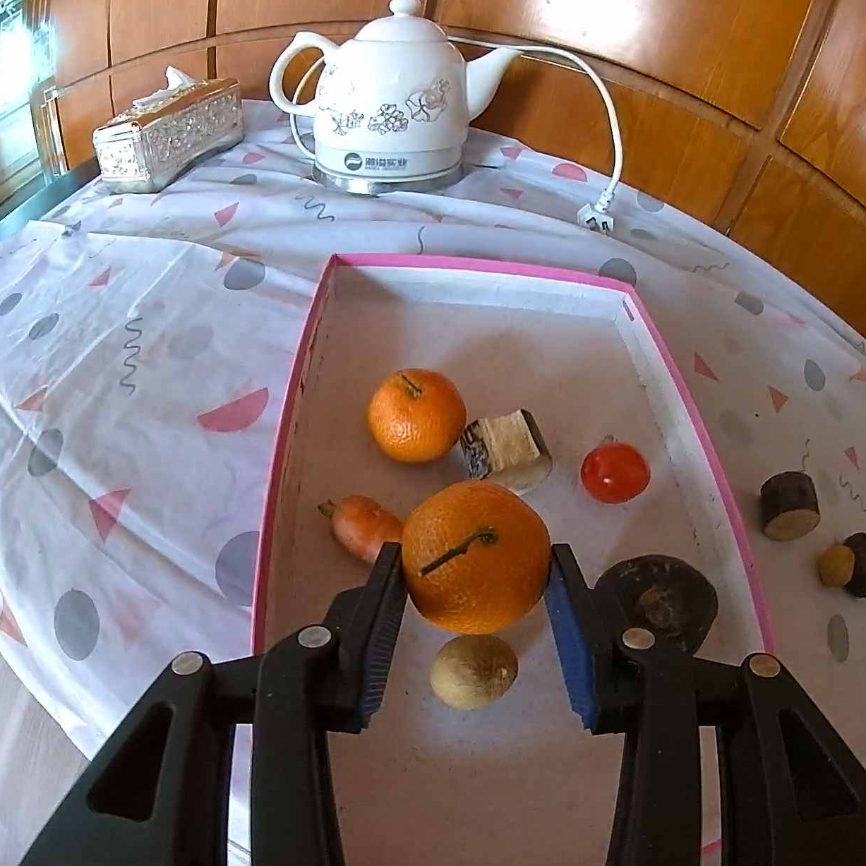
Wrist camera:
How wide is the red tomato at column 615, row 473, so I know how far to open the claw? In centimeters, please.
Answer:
2.9cm.
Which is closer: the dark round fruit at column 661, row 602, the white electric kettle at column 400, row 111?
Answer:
The dark round fruit.
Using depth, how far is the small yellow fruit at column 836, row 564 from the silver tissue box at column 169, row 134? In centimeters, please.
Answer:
69.8cm.
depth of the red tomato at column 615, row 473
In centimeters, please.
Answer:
17.4cm.
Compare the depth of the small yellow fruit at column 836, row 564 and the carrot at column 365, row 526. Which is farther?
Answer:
The small yellow fruit.
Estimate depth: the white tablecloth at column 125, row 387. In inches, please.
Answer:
7.2in.
